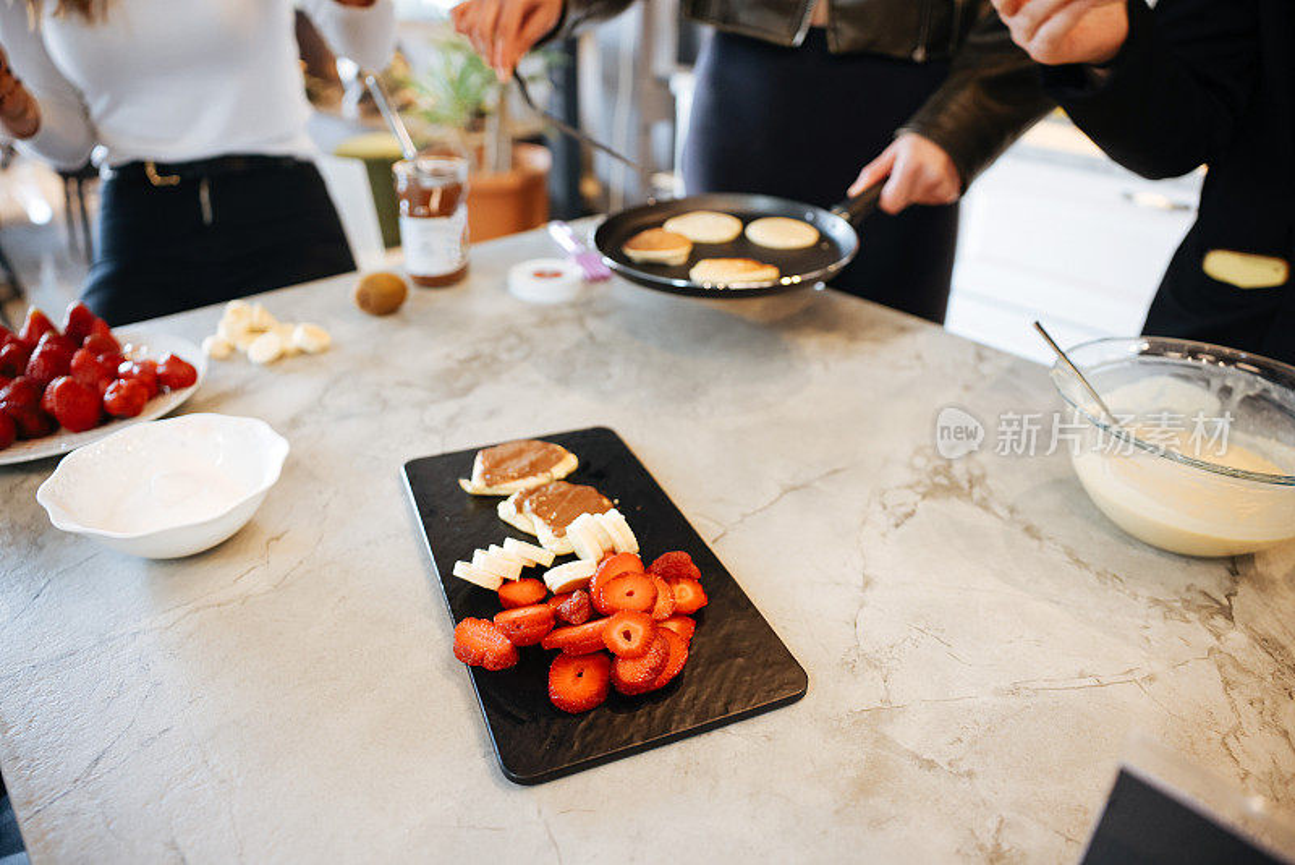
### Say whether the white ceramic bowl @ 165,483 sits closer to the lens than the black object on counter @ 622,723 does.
No

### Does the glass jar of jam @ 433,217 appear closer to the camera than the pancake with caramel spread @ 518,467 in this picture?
No

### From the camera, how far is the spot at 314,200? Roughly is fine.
119 centimeters

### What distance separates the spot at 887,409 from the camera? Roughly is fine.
78 centimeters

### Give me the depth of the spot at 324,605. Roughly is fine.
56 centimeters

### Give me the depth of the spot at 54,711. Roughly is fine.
49 centimeters

